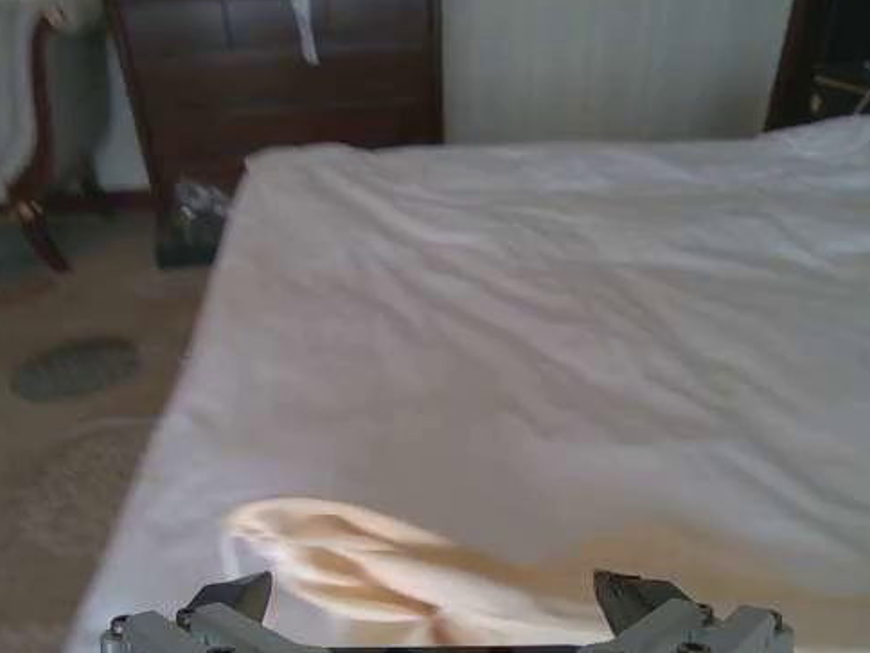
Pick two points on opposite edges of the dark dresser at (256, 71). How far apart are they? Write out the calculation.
Actual size ≈ 115.4 cm
Edges: (132, 103), (439, 25)
Apparent size = sqrt((439 - 132)^2 + (103 - 25)^2) = 317 px
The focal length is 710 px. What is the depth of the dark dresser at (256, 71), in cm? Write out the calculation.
Distance = focal length * actual size / apparent size = 710 * 115.4 / 317 = 258.5 cm
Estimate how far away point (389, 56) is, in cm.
257.4
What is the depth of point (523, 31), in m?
3.010
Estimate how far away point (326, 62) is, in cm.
256.6
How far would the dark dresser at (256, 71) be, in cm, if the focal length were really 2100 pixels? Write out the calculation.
Distance = focal length * actual size / apparent size = 2100 * 115.4 / 317 = 764.5 cm
